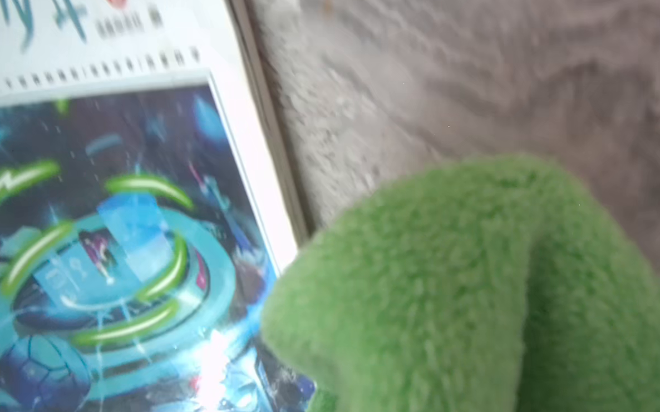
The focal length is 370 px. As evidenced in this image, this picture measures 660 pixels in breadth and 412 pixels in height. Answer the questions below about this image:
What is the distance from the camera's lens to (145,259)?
13.7cm

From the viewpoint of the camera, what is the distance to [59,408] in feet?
0.559

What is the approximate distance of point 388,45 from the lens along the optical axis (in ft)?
0.263

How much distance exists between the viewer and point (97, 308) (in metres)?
0.147

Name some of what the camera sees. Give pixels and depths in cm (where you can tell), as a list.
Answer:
- cover (45, 174): 13.4 cm
- cloth (508, 348)

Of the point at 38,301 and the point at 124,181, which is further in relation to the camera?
the point at 38,301

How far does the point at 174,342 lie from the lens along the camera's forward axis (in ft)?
0.486

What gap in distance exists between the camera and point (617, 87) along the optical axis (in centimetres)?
5.3

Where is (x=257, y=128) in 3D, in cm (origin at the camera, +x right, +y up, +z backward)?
(-1.8, 2.0, -10.9)

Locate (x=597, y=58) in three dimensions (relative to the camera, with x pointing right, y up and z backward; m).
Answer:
(0.043, 0.022, -0.054)

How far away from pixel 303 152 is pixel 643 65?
0.080 metres

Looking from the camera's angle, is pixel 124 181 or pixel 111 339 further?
pixel 111 339

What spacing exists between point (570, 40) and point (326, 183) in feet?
0.222

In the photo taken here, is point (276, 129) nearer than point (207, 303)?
Yes

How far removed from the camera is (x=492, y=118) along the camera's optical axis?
0.230 ft

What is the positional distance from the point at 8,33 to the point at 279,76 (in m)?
0.075

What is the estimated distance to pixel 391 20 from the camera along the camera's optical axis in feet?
0.254

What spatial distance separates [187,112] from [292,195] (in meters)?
0.035
